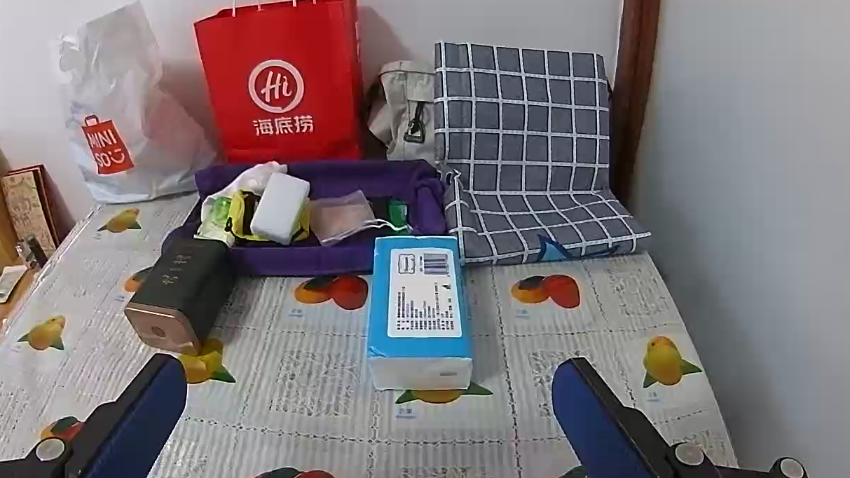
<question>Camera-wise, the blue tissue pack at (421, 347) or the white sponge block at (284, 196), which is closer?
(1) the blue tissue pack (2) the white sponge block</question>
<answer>1</answer>
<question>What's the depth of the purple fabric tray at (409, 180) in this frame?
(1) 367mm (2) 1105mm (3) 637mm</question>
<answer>3</answer>
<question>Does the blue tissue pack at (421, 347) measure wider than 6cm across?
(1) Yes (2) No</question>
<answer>1</answer>
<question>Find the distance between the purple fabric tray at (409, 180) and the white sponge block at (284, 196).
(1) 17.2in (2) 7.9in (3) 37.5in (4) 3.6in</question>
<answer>2</answer>
